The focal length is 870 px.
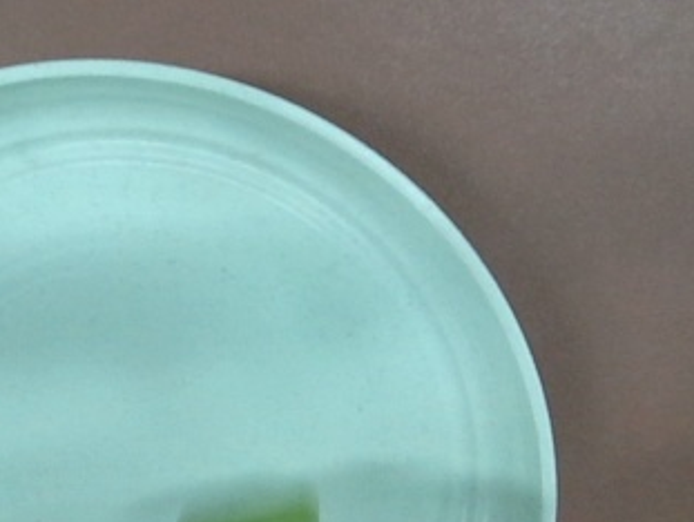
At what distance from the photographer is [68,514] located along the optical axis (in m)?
0.210

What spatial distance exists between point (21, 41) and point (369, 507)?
0.139 m

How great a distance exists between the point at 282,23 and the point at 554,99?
0.212 ft

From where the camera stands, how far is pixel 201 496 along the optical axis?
0.210 meters

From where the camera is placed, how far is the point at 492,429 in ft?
0.653

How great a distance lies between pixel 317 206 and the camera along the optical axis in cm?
19.7

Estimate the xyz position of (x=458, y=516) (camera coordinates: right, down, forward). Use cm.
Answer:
(2.7, 6.2, 20.7)

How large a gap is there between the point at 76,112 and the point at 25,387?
0.068m

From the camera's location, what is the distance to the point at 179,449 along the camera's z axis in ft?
0.682

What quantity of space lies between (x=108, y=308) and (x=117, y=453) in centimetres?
3.7

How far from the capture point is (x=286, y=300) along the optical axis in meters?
0.203

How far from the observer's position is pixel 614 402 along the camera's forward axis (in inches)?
8.49

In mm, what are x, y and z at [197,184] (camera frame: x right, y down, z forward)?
(-34, -17, 198)

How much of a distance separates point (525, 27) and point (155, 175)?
9.0 centimetres

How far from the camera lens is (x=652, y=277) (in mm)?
211

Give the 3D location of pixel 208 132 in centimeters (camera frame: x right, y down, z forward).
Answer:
(-3.1, -2.8, 19.0)

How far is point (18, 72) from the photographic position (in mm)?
172

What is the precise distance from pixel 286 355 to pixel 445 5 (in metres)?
0.088
